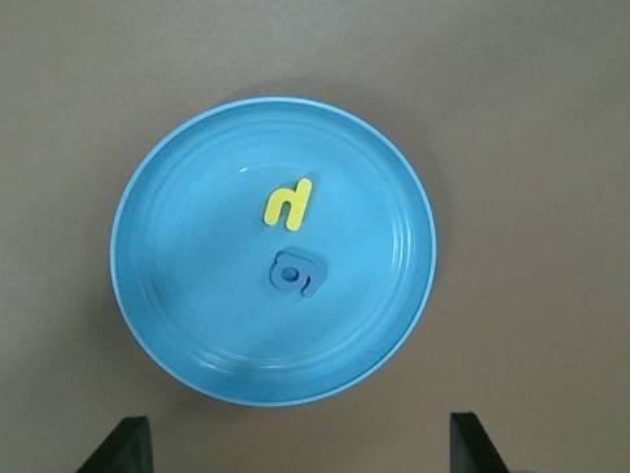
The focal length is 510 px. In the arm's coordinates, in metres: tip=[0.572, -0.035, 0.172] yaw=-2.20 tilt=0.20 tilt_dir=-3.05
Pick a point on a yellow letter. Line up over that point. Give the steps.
Yellow letter: pixel (295, 202)
Where the gripper would land: (280, 262)
Offset right in the image: about 0.010 m
Offset up in the image: about 0.038 m
Image right, in the arm's axes = (cos(yaw), sin(yaw)) = (cos(-2.20), sin(-2.20)) = (-0.589, -0.808)
Image up, in the arm's axes = (-sin(yaw), cos(yaw)) = (0.808, -0.589)
Move = offset right * image right + offset up * image up = 0.010 * (-0.589, -0.808) + 0.038 * (0.808, -0.589) = (0.025, -0.030) m
Target = tip + move = (0.572, -0.035) + (0.025, -0.030) = (0.597, -0.065) m
Distance to move = sqrt(0.025^2 + (-0.030)^2) = 0.039 m
Lined up before moving (within 0.02 m)? 0.039 >= 0.02, so no
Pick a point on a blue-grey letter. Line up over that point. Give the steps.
Blue-grey letter: pixel (295, 271)
Where the gripper would land: (280, 262)
Offset right in the image: about 0.009 m
Offset up in the image: about -0.009 m
Image right, in the arm's axes = (cos(yaw), sin(yaw)) = (cos(-2.20), sin(-2.20)) = (-0.589, -0.808)
Image up, in the arm's axes = (-sin(yaw), cos(yaw)) = (0.808, -0.589)
Move = offset right * image right + offset up * image up = 0.009 * (-0.589, -0.808) + (-0.009) * (0.808, -0.589) = (-0.013, -0.002) m
Target = tip + move = (0.572, -0.035) + (-0.013, -0.002) = (0.559, -0.037) m
Distance to move = sqrt((-0.013)^2 + (-0.002)^2) = 0.013 m
Lined up before moving (within 0.02 m)? 0.013 < 0.02, so yes
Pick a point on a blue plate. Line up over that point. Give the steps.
Blue plate: pixel (195, 328)
Where the gripper would land: (280, 262)
Offset right in the image: about -0.057 m
Offset up in the image: about -0.043 m
Image right, in the arm's axes = (cos(yaw), sin(yaw)) = (cos(-2.20), sin(-2.20)) = (-0.589, -0.808)
Image up, in the arm's axes = (-sin(yaw), cos(yaw)) = (0.808, -0.589)
Move = offset right * image right + offset up * image up = -0.057 * (-0.589, -0.808) + (-0.043) * (0.808, -0.589) = (-0.001, 0.071) m
Target = tip + move = (0.572, -0.035) + (-0.001, 0.071) = (0.571, 0.036) m
Distance to move = sqrt((-0.001)^2 + 0.071^2) = 0.071 m
Lined up before moving (within 0.02 m)? 0.071 >= 0.02, so no
